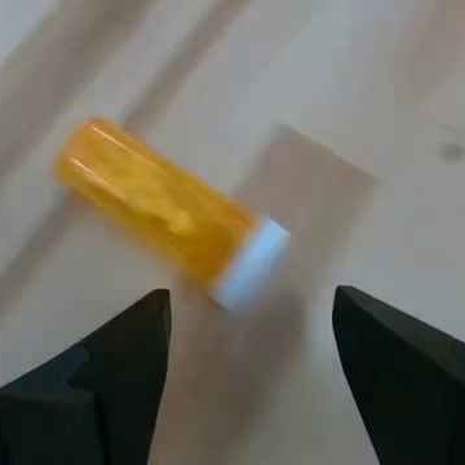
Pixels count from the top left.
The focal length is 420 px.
(1) if the hand moves 0.9 inches straight ahead, does it still fall short of the small orange medicine bottle seen at (226, 244)
Solution: no
(2) From the wrist camera's point of view, how high or low is the white cap seen at (255, 260) relative to the gripper's aim, in inches?
Solution: Jog 0.4 inches up.
(3) How far must I translate sideways so my jaws align with the small orange medicine bottle seen at (226, 244), in inches?
Solution: It's 0.3 inches to the left.
